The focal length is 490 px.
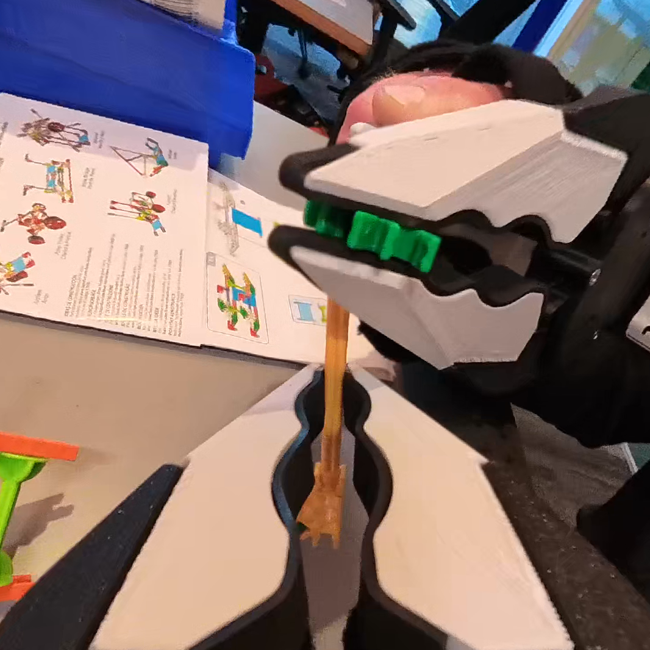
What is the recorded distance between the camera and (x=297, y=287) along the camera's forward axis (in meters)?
0.390

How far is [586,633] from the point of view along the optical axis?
0.057 meters

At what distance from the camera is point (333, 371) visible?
131mm

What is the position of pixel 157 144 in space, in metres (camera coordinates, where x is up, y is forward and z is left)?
(0.126, 0.399, 0.122)

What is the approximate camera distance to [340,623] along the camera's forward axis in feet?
0.720

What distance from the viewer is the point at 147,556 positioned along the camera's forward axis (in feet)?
0.233

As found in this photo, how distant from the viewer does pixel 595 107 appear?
0.120 meters

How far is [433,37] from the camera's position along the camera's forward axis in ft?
11.258

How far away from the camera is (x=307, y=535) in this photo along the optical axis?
0.811 ft

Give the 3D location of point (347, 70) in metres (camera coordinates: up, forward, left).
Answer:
(0.812, 1.829, -0.082)

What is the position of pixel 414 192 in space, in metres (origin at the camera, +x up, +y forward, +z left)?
(0.023, 0.098, -0.017)

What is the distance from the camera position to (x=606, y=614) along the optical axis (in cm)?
5.9
